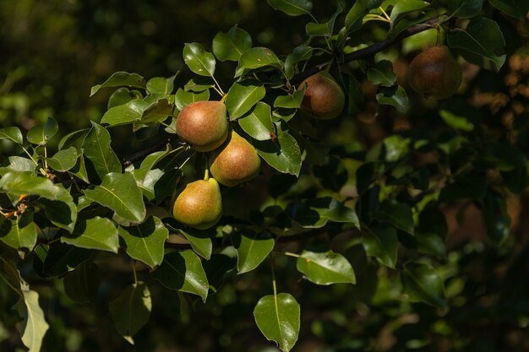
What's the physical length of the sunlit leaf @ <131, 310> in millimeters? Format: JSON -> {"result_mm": 69}
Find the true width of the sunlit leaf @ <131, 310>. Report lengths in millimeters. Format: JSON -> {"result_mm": 49}
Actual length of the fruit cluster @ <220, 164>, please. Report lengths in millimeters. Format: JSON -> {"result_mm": 132}
